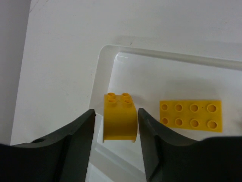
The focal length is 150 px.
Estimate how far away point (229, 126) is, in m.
0.155
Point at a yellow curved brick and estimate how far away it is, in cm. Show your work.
Location: (120, 118)
Edges: (103, 116), (137, 118)
Size in the image = sqrt((137 - 103)^2 + (118 - 116)^2) = 34 px
Actual size ≈ 3.1 cm
Depth = focal length * actual size / size in the image = 150 * 3.1 / 34 = 13.7 cm
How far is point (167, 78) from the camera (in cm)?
19.4
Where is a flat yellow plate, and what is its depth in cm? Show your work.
Location: (191, 115)
Edges: (190, 100), (190, 129)
Size in the image = 129 - 100 = 29 px
Actual size ≈ 3.1 cm
Depth = focal length * actual size / size in the image = 150 * 3.1 / 29 = 16.0 cm
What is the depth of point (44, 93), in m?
0.379
